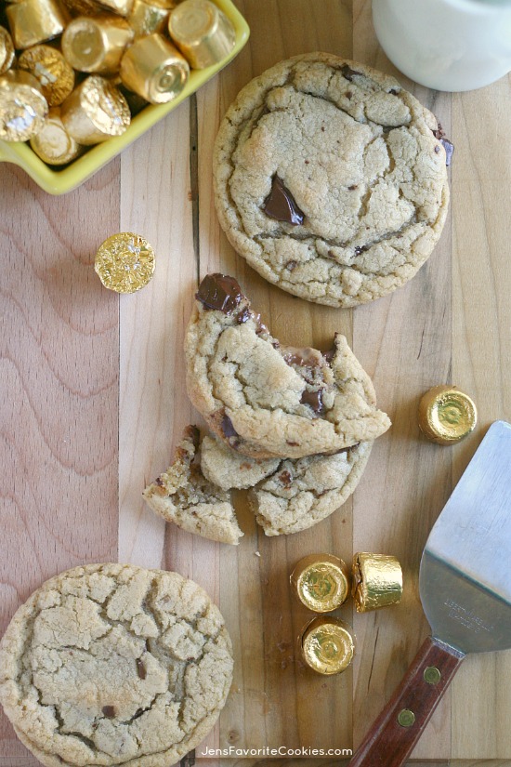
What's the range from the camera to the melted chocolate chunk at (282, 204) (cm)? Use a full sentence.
From where the picture was taken, the melted chocolate chunk at (282, 204) is about 36 cm away.

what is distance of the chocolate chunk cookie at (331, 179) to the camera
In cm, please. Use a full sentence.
From where the picture was taken, the chocolate chunk cookie at (331, 179) is about 36 cm away.

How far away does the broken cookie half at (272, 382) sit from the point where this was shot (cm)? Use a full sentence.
The broken cookie half at (272, 382) lies at roughly 35 cm from the camera.

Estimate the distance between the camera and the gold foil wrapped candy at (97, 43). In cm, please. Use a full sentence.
From the lens, the gold foil wrapped candy at (97, 43) is about 33 cm away.

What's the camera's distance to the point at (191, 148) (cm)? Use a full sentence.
The distance from the camera to the point at (191, 148) comes out to 38 cm.

